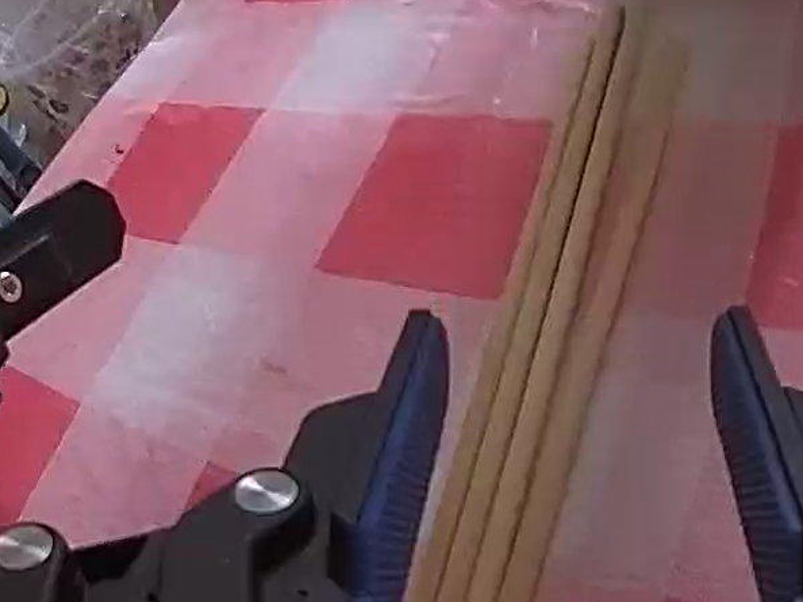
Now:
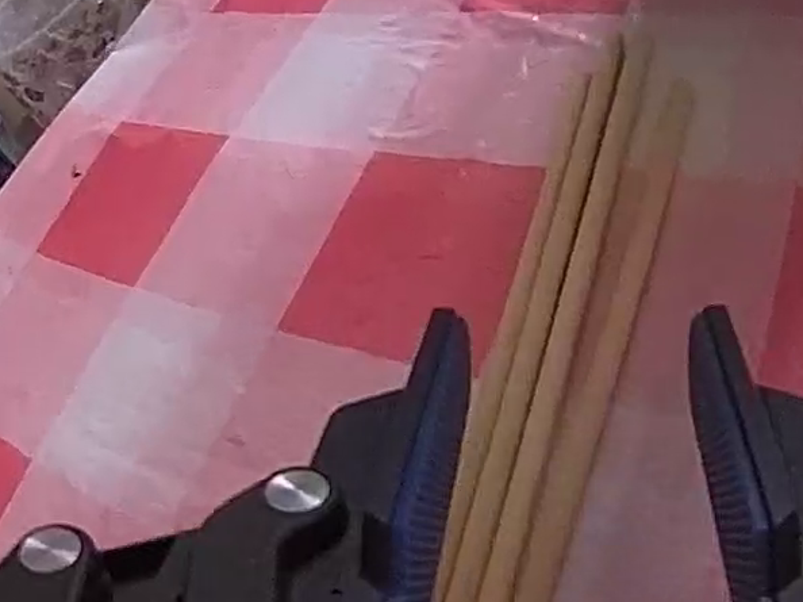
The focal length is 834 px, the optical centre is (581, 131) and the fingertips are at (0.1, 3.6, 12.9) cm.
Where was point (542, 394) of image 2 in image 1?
[551, 320]
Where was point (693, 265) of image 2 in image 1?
[689, 198]
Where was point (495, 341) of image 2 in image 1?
[508, 276]
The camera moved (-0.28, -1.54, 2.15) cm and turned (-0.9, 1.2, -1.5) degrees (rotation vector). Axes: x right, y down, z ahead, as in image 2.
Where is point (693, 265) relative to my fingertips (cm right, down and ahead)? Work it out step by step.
In image 1: (689, 198)
Lens distortion: small
Without the rotation = (689, 198) rotated by (0.9, -1.2, 1.5) degrees = (670, 187)
Shift in y = 187 - 265 = -78 px
Pixels from centre = 187 - 131 = 56 px
Depth = (focal length * move down - pixels from centre * move ahead) / shift = (834 * (-1.54) - 56 * 2.15) / (-78) = (-1284.36 - 120.4) / (-78) = -1404.76 / (-78) = 18.0 cm
Right of the camera = (x - centre x) * depth / focal length = (693 - 581) * 18.0 / 834 = 2.4 cm
Down from the camera = (y - centre y) * depth / focal length = (265 - 131) * 18.0 / 834 = 2.9 cm
From the fingertips = (right, down, depth) - fingertips = (2.4, 2.9, 18.0) - (0.1, 3.6, 12.9) = (2.3, -0.7, 5.1) cm
Between the fingers? no
